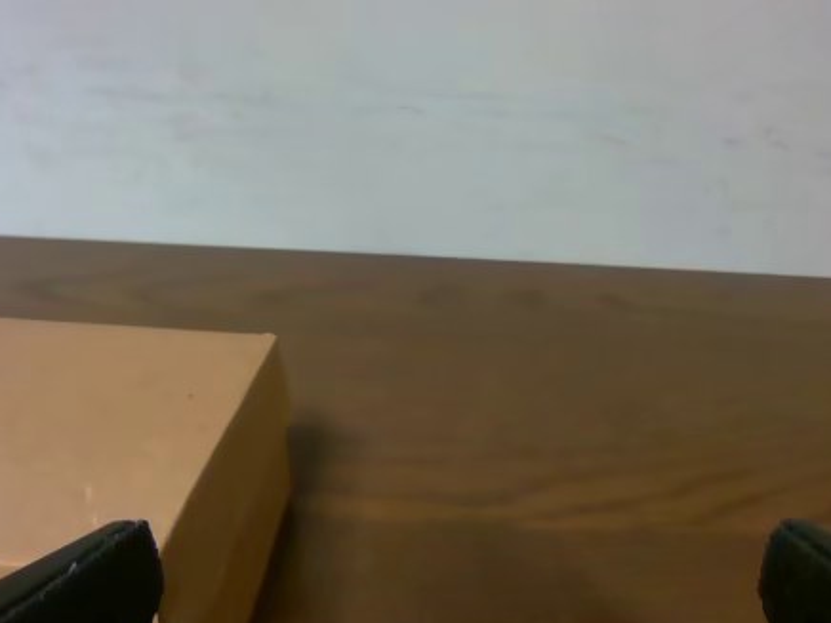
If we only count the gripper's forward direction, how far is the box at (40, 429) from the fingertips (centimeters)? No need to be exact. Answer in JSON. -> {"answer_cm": 10}
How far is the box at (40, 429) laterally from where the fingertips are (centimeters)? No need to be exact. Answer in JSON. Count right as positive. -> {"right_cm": -14}
